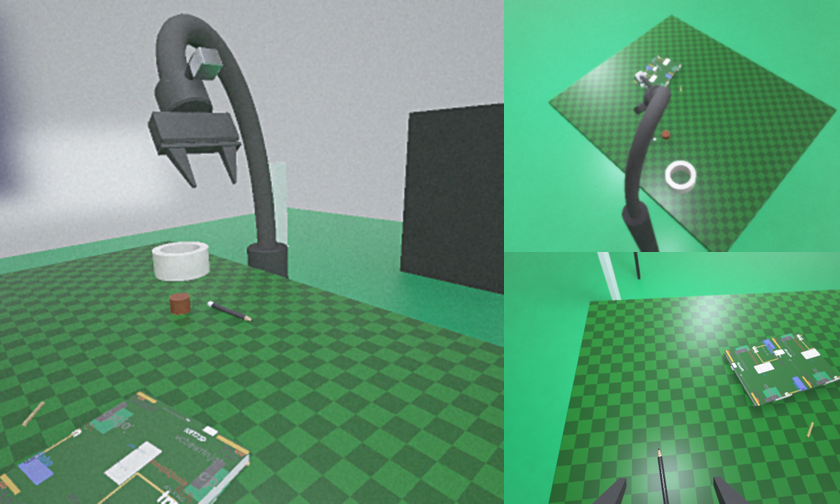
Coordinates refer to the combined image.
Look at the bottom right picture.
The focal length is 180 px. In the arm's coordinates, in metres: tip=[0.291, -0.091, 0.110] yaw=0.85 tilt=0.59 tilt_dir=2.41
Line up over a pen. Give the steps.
Pen: at (663, 478)
Where the gripper would land: (669, 479)
Offset right in the picture ≈ -0.011 m
Offset up in the picture ≈ 0.001 m
Picture right, in the arm's axes = (cos(yaw), sin(yaw)) = (cos(0.85), sin(0.85)) = (0.660, 0.751)
Picture up, in the arm's axes = (-sin(yaw), cos(yaw)) = (-0.751, 0.660)
Move = offset right × picture right + offset up × picture up = -0.011 × (0.660, 0.751) + 0.001 × (-0.751, 0.660) = (-0.008, -0.008) m
Goal = tip + move = (0.291, -0.091) + (-0.008, -0.008) = (0.283, -0.099) m
Length of the move = √((-0.008)² + (-0.008)²) = 0.011 m
Already lined up (within 0.02 m)? 0.011 < 0.02, so yes
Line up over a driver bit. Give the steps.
Driver bit: at (810, 430)
Where the gripper would land: (669, 479)
Offset right in the picture ≈ 0.248 m
Offset up in the picture ≈ 0.071 m
Picture right, in the arm's axes = (cos(yaw), sin(yaw)) = (cos(0.85), sin(0.85)) = (0.660, 0.751)
Picture up, in the arm's axes = (-sin(yaw), cos(yaw)) = (-0.751, 0.660)
Move = offset right × picture right + offset up × picture up = 0.248 × (0.660, 0.751) + 0.071 × (-0.751, 0.660) = (0.110, 0.233) m
Goal = tip + move = (0.291, -0.091) + (0.110, 0.233) = (0.401, 0.142) m
Length of the move = √(0.110² + 0.233²) = 0.258 m
Already lined up (within 0.02 m)? 0.258 ≥ 0.02, so no
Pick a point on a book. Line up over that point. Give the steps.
Book: at (779, 368)
Where the gripper would land: (669, 479)
Offset right in the picture ≈ 0.227 m
Offset up in the picture ≈ 0.196 m
Picture right, in the arm's axes = (cos(yaw), sin(yaw)) = (cos(0.85), sin(0.85)) = (0.660, 0.751)
Picture up, in the arm's axes = (-sin(yaw), cos(yaw)) = (-0.751, 0.660)
Move = offset right × picture right + offset up × picture up = 0.227 × (0.660, 0.751) + 0.196 × (-0.751, 0.660) = (0.003, 0.300) m
Goal = tip + move = (0.291, -0.091) + (0.003, 0.300) = (0.294, 0.209) m
Length of the move = √(0.003² + 0.300²) = 0.300 m
Already lined up (within 0.02 m)? 0.300 ≥ 0.02, so no
